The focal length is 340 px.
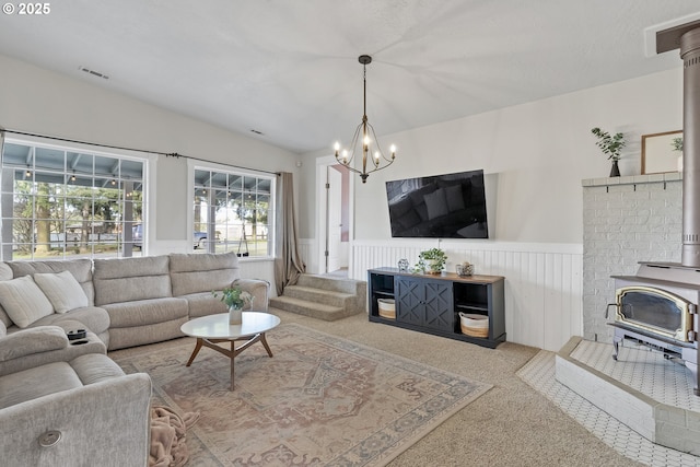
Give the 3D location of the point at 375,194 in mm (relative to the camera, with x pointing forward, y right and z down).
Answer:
(5223, 391, -598)

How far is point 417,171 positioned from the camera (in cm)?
472

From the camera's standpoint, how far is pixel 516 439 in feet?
6.71

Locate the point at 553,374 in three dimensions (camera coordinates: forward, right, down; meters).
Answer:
(2.95, 1.75, 1.21)

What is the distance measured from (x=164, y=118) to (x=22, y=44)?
1544 millimetres

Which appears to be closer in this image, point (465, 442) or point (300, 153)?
point (465, 442)

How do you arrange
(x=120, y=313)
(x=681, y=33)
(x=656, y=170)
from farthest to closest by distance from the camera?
1. (x=120, y=313)
2. (x=656, y=170)
3. (x=681, y=33)

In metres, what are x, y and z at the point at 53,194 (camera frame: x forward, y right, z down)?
(4.11, -3.55, -0.47)

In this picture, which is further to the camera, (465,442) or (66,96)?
(66,96)

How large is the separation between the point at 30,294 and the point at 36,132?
6.50 feet

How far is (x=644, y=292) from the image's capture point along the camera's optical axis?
250 centimetres

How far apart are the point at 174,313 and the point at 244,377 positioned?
153 cm

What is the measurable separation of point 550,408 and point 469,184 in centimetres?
240

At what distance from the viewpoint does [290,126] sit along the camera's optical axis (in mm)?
5102

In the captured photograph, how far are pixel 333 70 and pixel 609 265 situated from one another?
324 centimetres

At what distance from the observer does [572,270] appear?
136 inches

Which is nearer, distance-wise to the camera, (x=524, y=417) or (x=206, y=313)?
(x=524, y=417)

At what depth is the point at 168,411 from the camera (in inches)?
86.8

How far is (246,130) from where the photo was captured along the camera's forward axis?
542 centimetres

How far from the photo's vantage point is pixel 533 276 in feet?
12.2

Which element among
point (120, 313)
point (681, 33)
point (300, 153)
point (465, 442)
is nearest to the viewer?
point (465, 442)

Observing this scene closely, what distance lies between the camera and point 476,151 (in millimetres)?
4168

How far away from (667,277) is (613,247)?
74 cm
